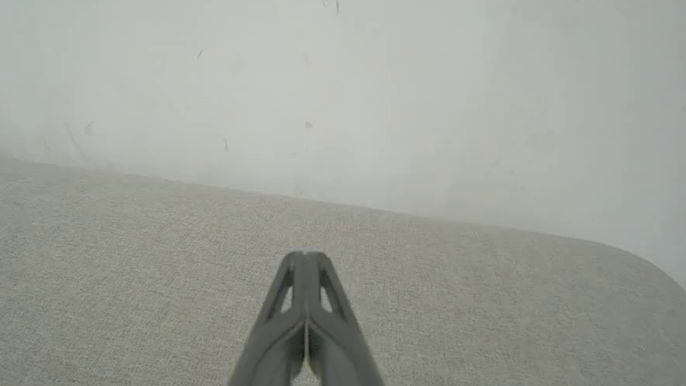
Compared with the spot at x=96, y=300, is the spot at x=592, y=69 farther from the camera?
yes
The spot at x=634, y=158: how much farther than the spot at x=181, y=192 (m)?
about 0.088 meters
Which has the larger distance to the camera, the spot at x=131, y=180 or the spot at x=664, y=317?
the spot at x=131, y=180
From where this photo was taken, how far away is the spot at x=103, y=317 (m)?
about 0.248 meters
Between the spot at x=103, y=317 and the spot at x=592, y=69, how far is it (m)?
about 0.562 meters
